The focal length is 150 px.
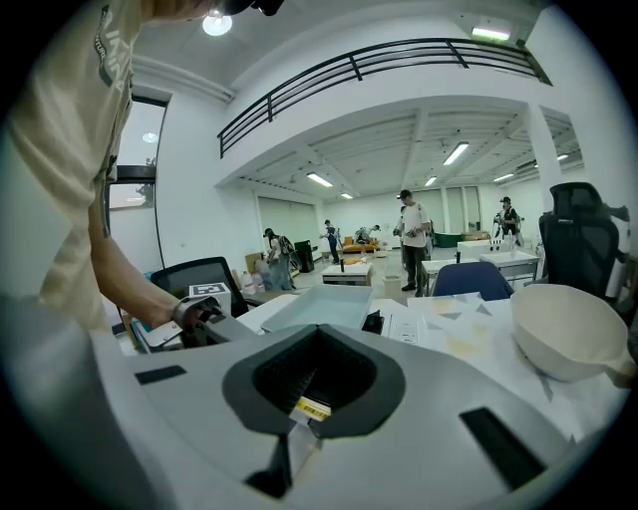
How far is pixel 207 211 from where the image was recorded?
8.341 ft

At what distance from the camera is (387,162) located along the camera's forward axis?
320.2cm

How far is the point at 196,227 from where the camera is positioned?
236.8 centimetres

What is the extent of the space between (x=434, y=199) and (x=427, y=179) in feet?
3.03

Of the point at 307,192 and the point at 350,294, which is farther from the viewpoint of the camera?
the point at 307,192

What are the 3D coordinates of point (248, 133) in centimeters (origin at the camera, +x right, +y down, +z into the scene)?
(-127.6, -214.8, 216.1)

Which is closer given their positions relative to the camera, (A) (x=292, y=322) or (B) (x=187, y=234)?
(A) (x=292, y=322)

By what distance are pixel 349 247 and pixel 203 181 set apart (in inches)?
177.46

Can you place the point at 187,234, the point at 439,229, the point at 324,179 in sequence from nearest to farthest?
the point at 187,234 < the point at 324,179 < the point at 439,229

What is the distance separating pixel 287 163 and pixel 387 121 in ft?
6.73

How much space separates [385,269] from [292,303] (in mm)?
3763

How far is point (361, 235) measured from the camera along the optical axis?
5109 mm

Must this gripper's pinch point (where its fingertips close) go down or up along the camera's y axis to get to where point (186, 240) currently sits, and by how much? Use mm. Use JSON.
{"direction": "up", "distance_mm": 266}

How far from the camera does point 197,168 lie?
7.417 feet

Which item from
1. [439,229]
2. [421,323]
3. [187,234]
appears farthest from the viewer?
[439,229]

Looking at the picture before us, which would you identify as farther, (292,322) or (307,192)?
(307,192)

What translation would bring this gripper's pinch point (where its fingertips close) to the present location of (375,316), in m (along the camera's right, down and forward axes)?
(0.124, 0.080, 0.182)

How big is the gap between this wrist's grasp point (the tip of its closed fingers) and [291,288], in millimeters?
3421

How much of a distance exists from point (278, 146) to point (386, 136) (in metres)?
1.89

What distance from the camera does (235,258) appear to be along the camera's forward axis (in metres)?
3.08

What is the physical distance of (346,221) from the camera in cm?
541.8

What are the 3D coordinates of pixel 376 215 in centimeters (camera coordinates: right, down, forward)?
(208.6, -134.0, 521.4)

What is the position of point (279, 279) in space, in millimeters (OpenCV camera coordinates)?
(-912, 627, 3372)

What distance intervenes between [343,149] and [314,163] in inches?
25.62

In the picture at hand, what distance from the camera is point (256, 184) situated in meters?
3.53

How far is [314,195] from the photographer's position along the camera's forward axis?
533.2cm

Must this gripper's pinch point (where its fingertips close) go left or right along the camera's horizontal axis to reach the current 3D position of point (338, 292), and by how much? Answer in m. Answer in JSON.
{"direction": "right", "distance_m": 0.053}
